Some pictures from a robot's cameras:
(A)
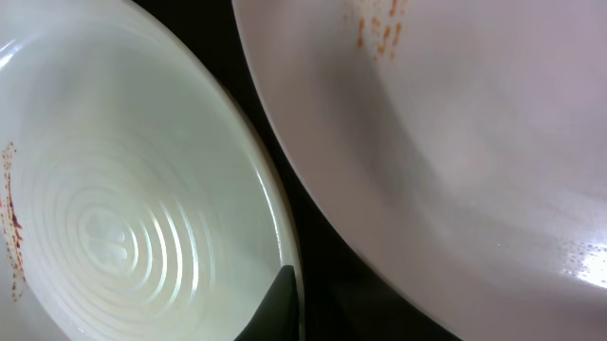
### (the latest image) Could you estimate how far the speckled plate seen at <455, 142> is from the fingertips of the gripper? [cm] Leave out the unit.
6.0

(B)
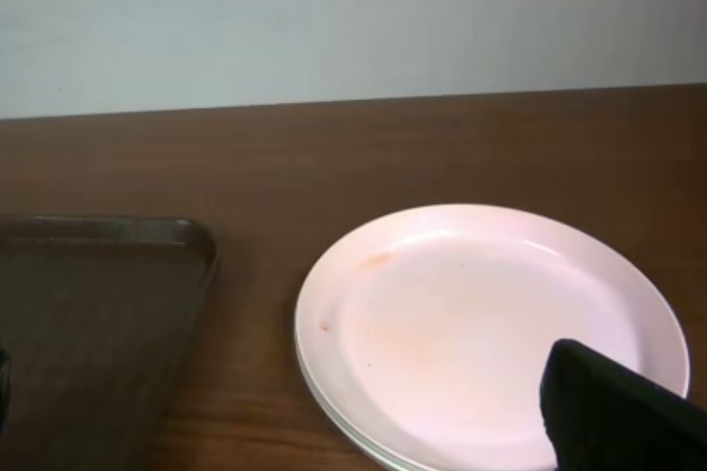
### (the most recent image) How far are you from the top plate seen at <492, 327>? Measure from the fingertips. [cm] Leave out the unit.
25.7

